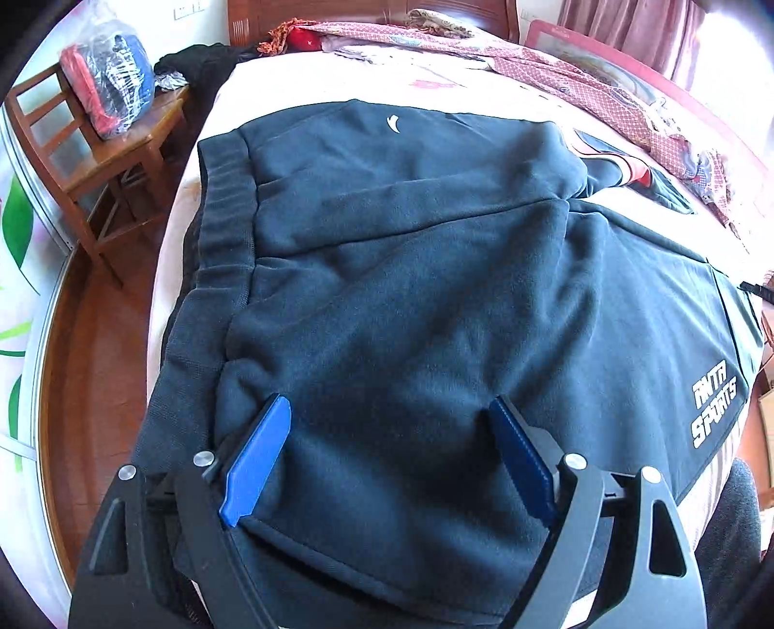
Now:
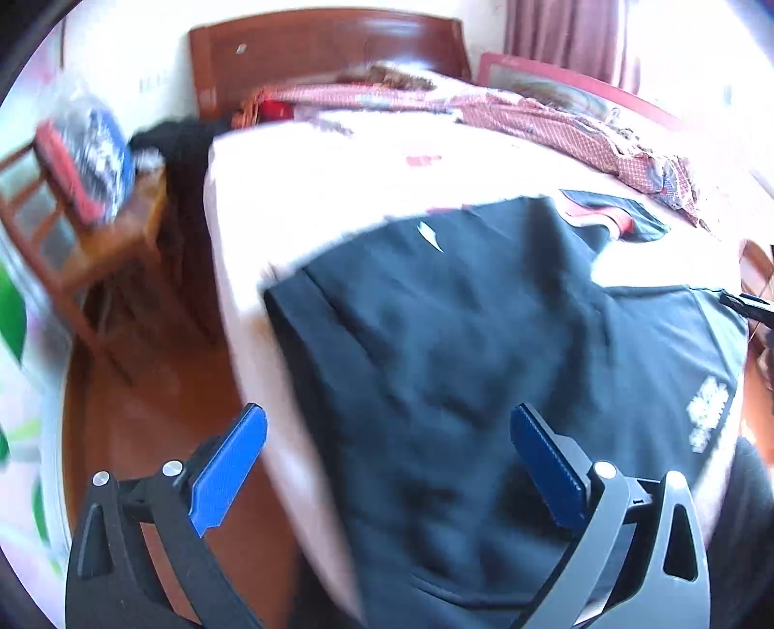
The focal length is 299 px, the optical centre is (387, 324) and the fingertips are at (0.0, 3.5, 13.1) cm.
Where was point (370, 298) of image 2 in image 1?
[289, 154]
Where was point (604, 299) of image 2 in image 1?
[594, 214]
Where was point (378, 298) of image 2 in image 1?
[299, 156]
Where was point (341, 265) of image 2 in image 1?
[273, 125]
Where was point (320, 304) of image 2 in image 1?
[239, 156]
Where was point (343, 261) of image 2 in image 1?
[278, 122]
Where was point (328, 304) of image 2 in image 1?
[247, 157]
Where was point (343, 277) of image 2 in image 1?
[271, 135]
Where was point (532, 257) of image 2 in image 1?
[511, 155]
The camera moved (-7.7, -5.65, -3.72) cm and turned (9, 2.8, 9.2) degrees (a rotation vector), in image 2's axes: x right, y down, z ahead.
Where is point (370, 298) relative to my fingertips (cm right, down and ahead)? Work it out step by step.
Same point in image 1: (289, 154)
Lens distortion: too large to triangulate
Depth by eye ≈ 21.8 cm
Right of the camera = (x - centre x) × depth / focal length = (370 - 387) × 21.8 / 299 = -1.2 cm
Down from the camera = (y - centre y) × depth / focal length = (298 - 324) × 21.8 / 299 = -1.9 cm
Offset = (right, down, depth) - fingertips = (-1.2, -1.9, 21.8) - (0.0, 3.5, 13.1) = (-1.2, -5.4, 8.7) cm
Would the fingertips close on that exact spot? no
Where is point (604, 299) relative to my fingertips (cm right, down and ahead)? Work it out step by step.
Same point in image 1: (594, 214)
Lens distortion: too large to triangulate
Depth by eye ≈ 23.5 cm
Right of the camera ≈ 21.4 cm
Down from the camera ≈ -2.5 cm
Offset = (right, down, depth) - fingertips = (21.4, -2.5, 23.5) - (0.0, 3.5, 13.1) = (21.4, -6.0, 10.4) cm
Would the fingertips close on that exact spot? no
